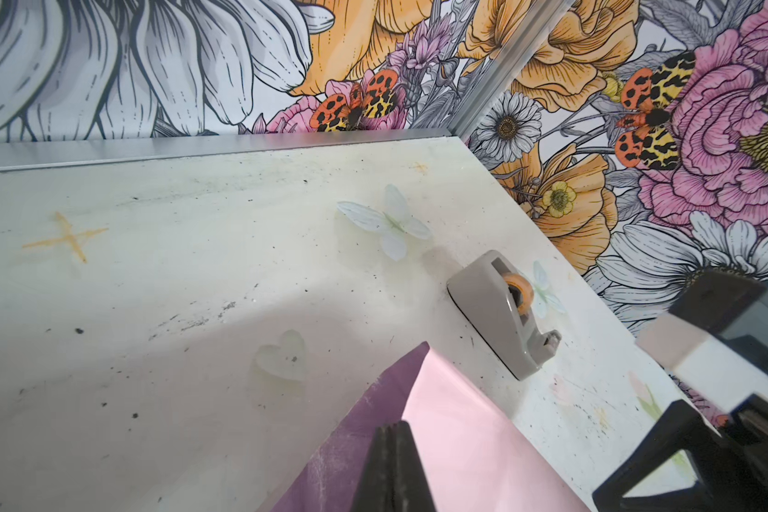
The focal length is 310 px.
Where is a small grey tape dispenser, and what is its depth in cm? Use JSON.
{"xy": [482, 295], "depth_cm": 30.8}
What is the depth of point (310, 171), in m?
0.321
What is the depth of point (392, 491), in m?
0.068
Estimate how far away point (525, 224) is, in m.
0.549
